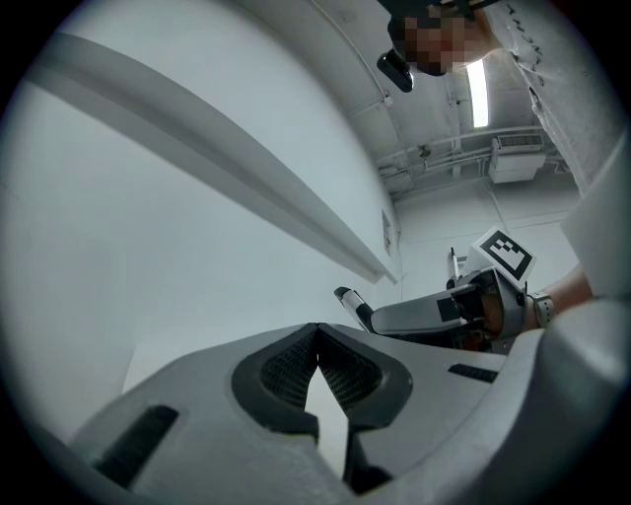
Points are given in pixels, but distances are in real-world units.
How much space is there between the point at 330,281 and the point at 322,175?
0.607 metres

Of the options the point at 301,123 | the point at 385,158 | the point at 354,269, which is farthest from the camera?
the point at 385,158

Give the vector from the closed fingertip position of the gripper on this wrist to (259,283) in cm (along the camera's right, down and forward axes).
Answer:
(-22.8, 7.1, 43.9)

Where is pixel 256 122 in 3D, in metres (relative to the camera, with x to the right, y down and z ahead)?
(-0.217, -0.469, 0.418)

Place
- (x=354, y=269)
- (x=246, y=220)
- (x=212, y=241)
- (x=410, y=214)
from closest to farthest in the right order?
(x=212, y=241) < (x=246, y=220) < (x=354, y=269) < (x=410, y=214)

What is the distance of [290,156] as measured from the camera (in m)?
0.534

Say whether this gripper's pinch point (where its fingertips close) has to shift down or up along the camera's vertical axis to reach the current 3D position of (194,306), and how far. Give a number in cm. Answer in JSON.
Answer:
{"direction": "down", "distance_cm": 11.3}

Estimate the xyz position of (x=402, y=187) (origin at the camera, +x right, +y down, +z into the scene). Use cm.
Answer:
(128.5, -95.3, 194.1)

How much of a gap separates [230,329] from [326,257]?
634 millimetres

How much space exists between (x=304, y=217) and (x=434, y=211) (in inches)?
80.22

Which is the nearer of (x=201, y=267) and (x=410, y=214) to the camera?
(x=201, y=267)

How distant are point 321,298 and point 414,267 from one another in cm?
156.3

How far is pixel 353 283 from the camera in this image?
111.6 cm

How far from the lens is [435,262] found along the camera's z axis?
1591 mm

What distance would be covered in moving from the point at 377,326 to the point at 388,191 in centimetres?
242.5

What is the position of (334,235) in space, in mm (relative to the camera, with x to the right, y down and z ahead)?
(115, -104, 934)

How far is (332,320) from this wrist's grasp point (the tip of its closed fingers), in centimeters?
85.6

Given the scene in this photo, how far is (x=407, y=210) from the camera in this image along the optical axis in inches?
80.19

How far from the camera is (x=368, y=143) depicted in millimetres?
1452

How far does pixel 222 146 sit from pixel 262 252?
0.449 meters

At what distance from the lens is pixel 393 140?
4.406 ft

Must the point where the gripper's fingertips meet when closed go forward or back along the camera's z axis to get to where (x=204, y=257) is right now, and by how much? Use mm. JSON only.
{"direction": "forward", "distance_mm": 300}

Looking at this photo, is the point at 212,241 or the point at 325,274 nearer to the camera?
the point at 212,241

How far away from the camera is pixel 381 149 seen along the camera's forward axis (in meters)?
1.487

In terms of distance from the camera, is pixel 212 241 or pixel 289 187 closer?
pixel 212 241

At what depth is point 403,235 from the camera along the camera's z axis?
1982 millimetres

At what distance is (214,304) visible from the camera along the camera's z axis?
0.411 m
